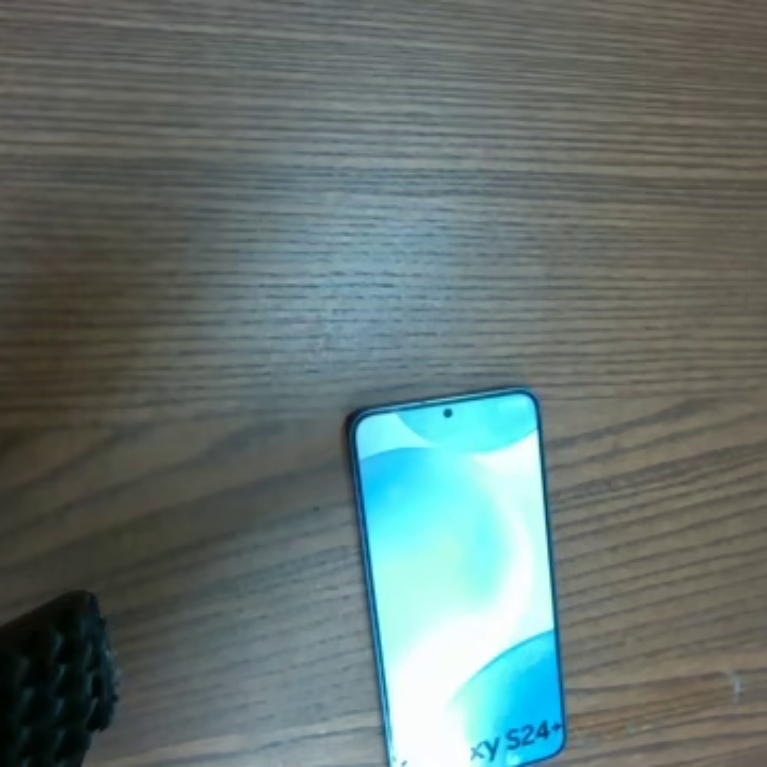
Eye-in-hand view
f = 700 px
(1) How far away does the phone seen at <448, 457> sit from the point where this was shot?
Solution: about 263 mm
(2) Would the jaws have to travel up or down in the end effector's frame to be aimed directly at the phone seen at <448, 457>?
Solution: down
